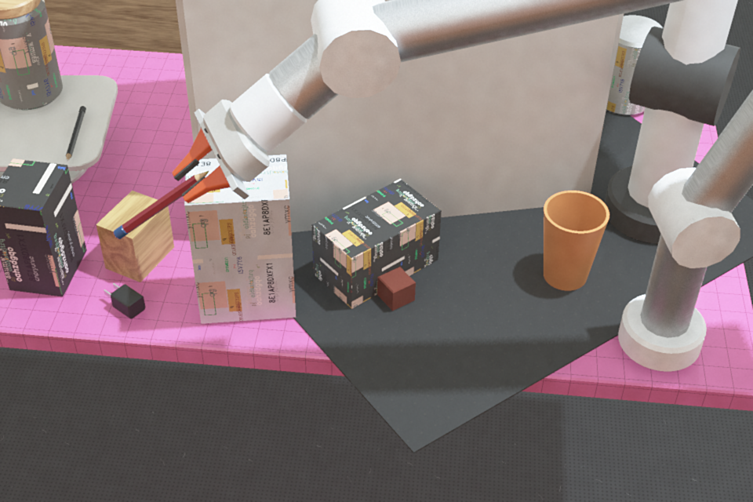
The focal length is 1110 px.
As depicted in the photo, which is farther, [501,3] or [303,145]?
[303,145]

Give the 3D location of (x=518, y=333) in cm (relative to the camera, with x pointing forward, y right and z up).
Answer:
(116.7, 14.9, -8.7)

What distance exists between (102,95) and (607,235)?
2.068 feet

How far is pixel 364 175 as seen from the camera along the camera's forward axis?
1238 millimetres

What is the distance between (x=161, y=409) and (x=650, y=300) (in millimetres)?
1356

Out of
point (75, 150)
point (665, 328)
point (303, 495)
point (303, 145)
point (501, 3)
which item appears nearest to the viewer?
point (501, 3)

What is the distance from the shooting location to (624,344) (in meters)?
1.140

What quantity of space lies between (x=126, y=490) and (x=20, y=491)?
198 mm

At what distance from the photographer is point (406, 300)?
1191 millimetres

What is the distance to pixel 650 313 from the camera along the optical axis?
1110 millimetres

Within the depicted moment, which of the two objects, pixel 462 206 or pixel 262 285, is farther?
pixel 462 206

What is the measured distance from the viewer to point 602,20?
1.149m

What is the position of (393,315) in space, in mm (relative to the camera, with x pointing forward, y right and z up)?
(1184, 18, -69)

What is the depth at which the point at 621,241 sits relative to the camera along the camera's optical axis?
1273 millimetres

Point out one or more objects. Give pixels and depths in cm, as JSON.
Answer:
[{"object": "pencil", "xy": [157, 206], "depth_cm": 93.2}, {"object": "cup", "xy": [569, 245], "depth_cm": 115.9}]

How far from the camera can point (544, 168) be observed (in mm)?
1275

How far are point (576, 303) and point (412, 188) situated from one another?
8.53 inches

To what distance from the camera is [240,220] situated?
1079 mm
